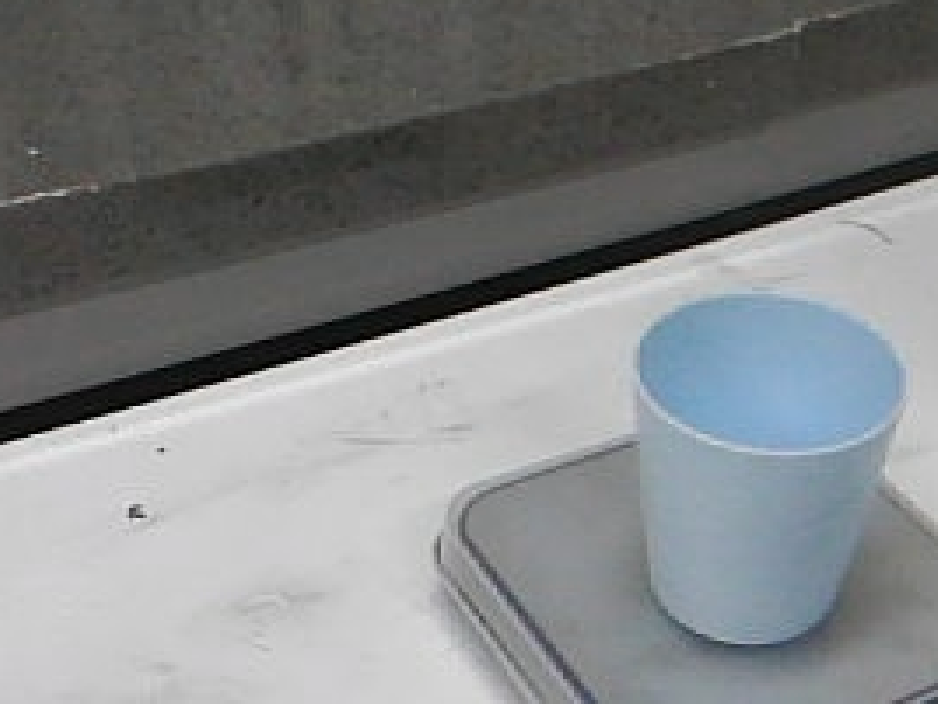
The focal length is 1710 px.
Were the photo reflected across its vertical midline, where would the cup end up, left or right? left
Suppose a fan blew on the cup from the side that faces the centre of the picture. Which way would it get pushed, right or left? right
